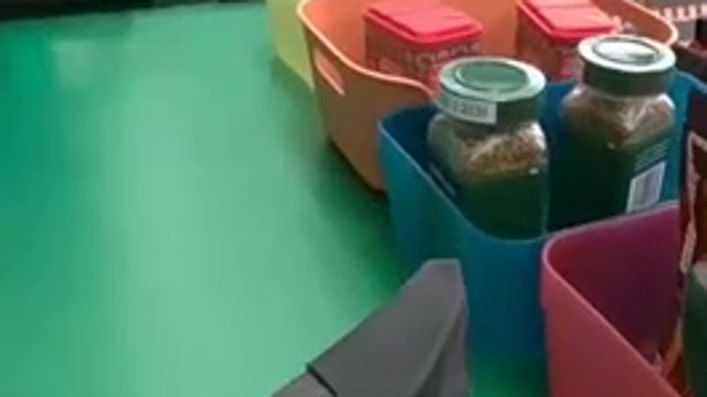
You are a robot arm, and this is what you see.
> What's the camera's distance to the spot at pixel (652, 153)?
Its depth is about 380 millimetres.
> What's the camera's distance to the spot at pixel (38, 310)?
Its depth is about 401 millimetres.
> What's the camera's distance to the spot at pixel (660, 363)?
Its depth is about 334 millimetres.
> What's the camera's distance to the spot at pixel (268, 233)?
Its depth is about 449 millimetres.
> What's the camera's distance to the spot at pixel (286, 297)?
Its depth is about 403 millimetres.
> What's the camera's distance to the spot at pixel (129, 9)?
Its depth is about 744 millimetres.
